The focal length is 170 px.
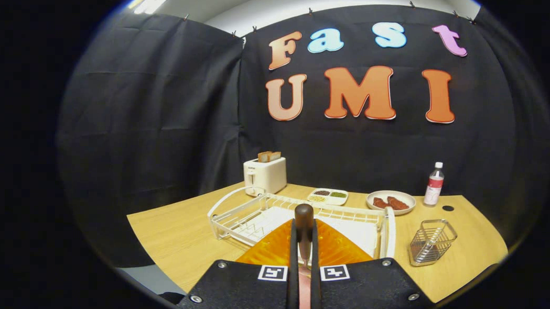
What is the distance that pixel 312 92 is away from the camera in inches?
31.07

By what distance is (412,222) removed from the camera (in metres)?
0.336

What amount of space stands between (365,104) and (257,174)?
0.561m

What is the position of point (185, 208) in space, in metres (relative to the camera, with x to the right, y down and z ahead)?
(-0.332, 0.223, 0.538)

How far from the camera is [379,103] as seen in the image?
1.977 ft

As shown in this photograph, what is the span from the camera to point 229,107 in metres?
1.048

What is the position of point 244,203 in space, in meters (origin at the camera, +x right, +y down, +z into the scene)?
(-0.085, 0.151, 0.440)

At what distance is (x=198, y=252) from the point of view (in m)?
0.305

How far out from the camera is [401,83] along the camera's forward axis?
524 millimetres

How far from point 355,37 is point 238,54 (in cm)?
83.0

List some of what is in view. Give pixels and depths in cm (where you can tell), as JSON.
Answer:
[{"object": "bottle", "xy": [434, 185], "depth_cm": 37.5}, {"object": "orange ribbed plate", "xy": [269, 255], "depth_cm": 8.9}, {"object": "white toaster", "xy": [265, 175], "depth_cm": 61.8}, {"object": "wooden table", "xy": [172, 232], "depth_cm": 37.4}, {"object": "white wire dish rack", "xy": [241, 219]}, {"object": "spoon", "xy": [303, 214], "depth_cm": 11.8}]

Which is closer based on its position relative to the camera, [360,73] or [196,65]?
[360,73]

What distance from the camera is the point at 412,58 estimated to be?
46.2cm

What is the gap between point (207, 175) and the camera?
993 mm

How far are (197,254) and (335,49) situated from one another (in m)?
1.074

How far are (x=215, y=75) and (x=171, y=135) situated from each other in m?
0.508

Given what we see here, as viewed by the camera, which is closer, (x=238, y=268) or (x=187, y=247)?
(x=238, y=268)

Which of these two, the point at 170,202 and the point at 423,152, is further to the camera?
the point at 170,202
